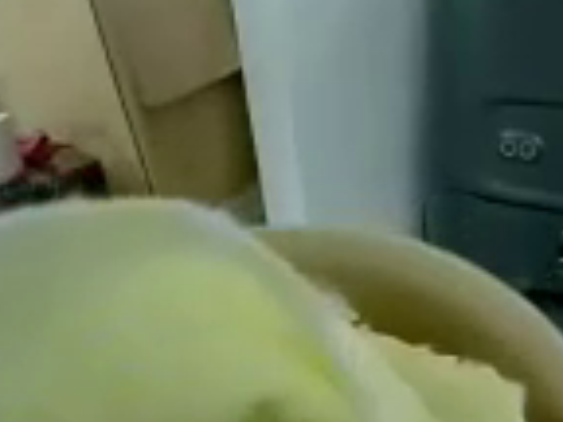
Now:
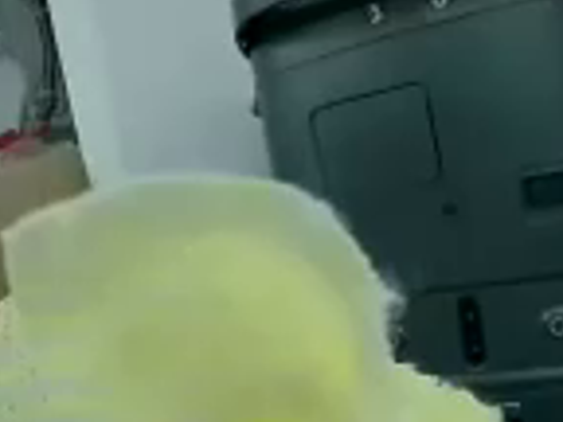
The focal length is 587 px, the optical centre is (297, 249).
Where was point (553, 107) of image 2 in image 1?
out of view
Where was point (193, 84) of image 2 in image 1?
out of view
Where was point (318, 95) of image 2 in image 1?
out of view
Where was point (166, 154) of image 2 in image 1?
out of view
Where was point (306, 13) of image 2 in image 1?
out of view
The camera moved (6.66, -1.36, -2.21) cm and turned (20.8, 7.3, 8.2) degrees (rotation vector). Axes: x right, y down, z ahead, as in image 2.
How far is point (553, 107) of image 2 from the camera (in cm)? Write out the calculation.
Match in image 1: out of view, so can't triangulate
Depth by eye ≈ 61.6 cm
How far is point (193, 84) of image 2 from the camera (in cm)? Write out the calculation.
Match in image 1: out of view, so can't triangulate
Depth by eye ≈ 94.8 cm
